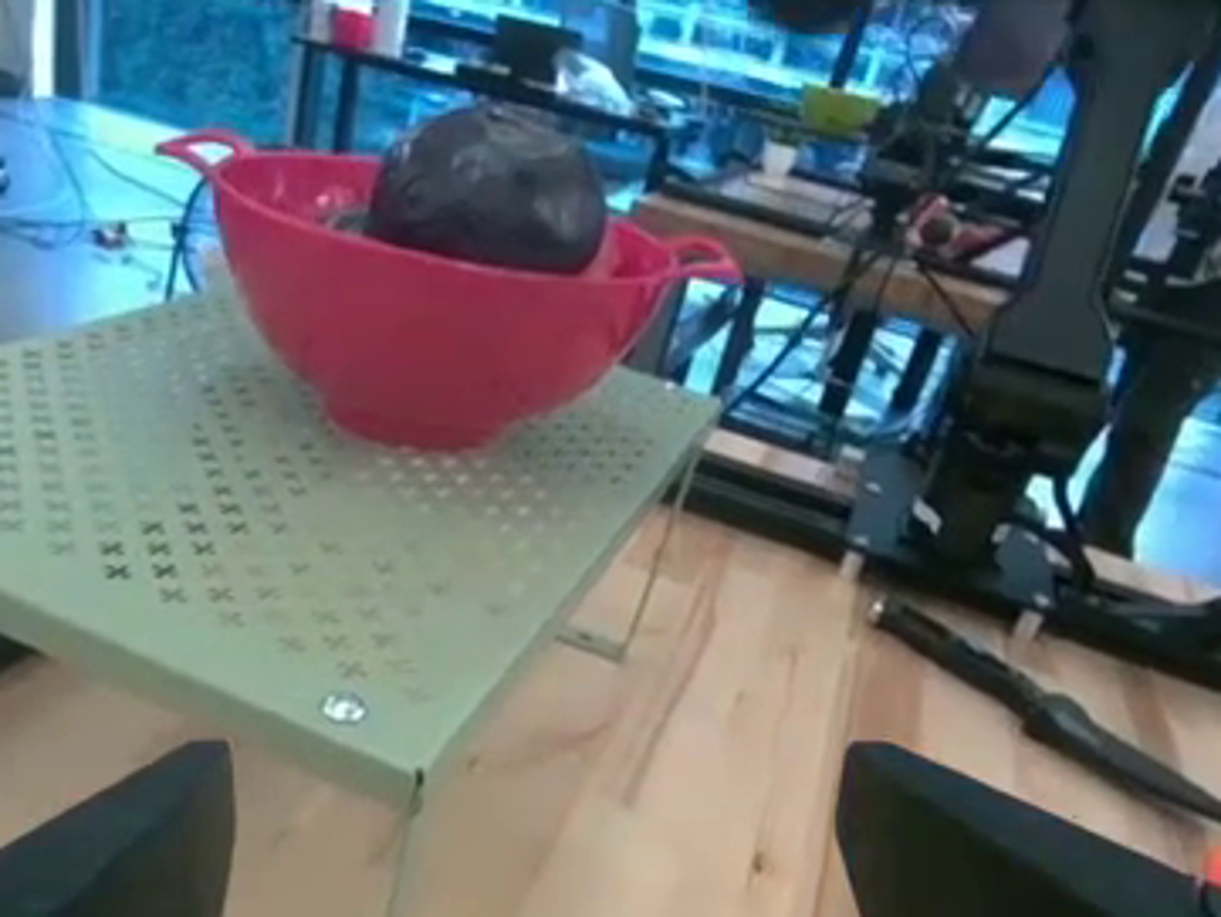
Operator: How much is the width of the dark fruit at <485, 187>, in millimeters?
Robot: 65 mm
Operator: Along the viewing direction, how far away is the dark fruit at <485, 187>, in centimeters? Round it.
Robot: 28 cm
